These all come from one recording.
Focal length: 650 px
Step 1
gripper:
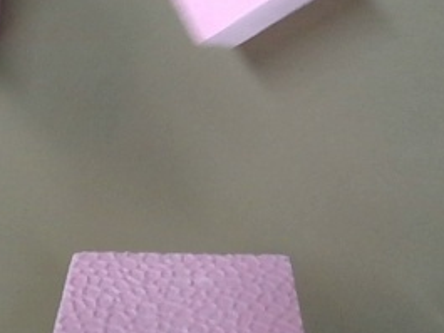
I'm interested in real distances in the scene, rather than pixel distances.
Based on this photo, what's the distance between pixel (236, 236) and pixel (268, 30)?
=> 103 mm
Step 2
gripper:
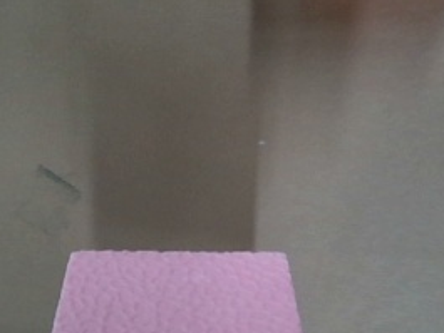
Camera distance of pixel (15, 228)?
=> 260 mm
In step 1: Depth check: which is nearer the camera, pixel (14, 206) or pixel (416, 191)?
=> Pixel (416, 191)
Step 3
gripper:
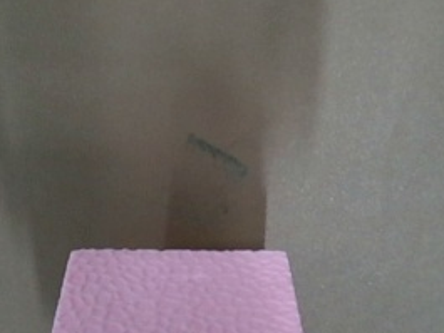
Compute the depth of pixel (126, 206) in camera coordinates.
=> 195 mm
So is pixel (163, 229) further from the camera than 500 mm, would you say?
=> No
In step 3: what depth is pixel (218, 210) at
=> 196 mm
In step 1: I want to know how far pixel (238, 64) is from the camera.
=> 318 mm
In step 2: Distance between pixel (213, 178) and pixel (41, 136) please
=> 68 mm
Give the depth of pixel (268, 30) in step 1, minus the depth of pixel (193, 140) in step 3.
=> 124 mm
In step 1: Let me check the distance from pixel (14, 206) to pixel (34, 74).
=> 75 mm
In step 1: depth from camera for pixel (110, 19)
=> 332 mm
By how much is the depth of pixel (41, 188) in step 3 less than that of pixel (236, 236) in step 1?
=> 139 mm
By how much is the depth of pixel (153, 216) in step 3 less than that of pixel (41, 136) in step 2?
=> 54 mm
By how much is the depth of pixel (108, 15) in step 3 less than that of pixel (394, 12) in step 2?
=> 53 mm
